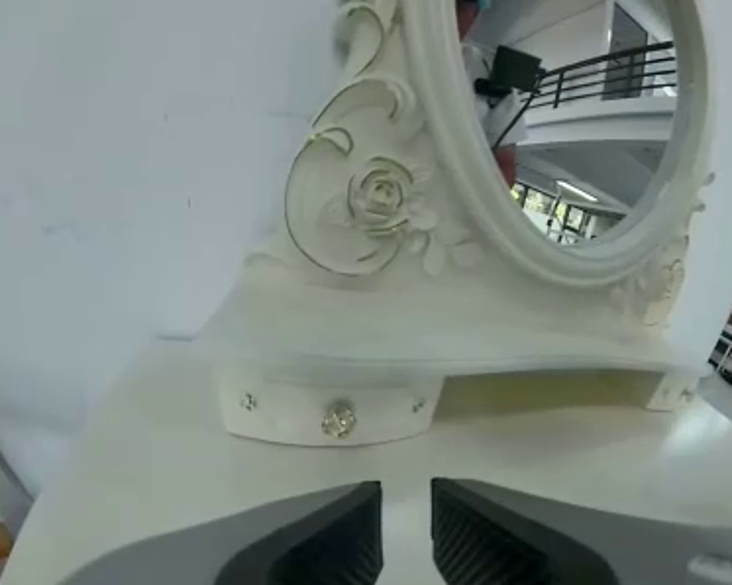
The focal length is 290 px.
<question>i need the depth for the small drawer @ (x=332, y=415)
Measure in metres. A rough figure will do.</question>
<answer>0.22 metres</answer>
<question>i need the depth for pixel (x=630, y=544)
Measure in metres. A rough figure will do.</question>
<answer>0.03 metres</answer>
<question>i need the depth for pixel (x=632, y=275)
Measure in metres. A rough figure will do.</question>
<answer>0.39 metres</answer>
